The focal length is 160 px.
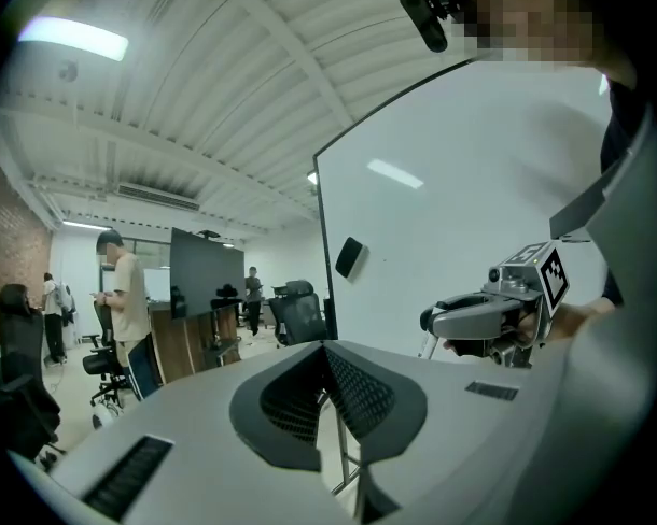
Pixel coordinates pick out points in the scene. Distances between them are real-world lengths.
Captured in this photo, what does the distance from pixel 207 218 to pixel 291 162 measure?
260.4 centimetres

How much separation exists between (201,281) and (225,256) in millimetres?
508

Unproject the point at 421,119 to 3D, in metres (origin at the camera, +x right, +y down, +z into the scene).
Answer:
(0.250, -0.373, 0.308)

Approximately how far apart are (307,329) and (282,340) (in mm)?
1006

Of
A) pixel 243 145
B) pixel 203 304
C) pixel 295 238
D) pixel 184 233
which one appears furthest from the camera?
pixel 295 238

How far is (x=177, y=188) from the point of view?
203.6 cm

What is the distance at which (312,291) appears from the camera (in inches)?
69.49

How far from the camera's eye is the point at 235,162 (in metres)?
1.909

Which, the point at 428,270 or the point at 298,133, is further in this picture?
the point at 298,133

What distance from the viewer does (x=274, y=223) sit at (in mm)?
4244

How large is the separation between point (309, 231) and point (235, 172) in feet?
7.604

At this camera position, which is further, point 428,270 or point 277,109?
point 277,109

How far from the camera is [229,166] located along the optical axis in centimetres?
194.1

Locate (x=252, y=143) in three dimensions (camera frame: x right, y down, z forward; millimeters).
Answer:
(-955, -1512, 1648)

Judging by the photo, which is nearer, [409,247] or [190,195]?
[409,247]

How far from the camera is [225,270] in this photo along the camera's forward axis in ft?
5.492

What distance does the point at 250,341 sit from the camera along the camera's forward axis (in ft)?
10.250

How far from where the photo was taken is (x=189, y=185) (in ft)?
6.813

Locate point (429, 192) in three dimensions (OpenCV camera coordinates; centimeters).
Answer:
(23.4, -16.1, 32.4)

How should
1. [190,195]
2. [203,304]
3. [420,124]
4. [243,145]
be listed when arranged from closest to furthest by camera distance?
[420,124]
[203,304]
[243,145]
[190,195]

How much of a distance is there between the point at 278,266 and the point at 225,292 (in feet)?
9.099

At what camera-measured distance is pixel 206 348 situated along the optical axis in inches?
51.10

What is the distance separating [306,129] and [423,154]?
1.906 metres
